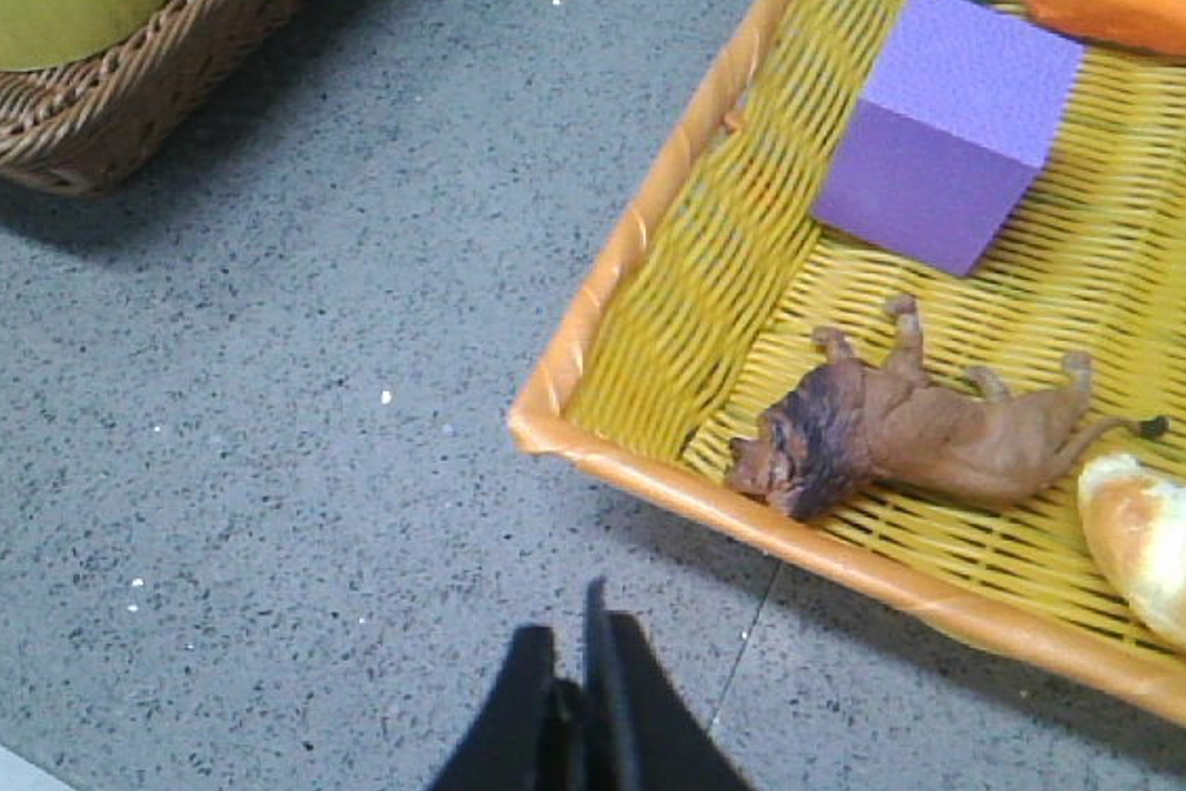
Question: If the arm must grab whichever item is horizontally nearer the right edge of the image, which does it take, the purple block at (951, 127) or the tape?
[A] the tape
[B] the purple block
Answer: [B]

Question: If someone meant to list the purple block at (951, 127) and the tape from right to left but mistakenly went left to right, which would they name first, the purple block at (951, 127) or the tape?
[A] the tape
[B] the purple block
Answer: [A]

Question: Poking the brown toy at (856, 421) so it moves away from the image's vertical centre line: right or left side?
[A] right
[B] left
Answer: [B]

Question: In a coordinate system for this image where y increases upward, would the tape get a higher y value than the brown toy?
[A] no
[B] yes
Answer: [B]

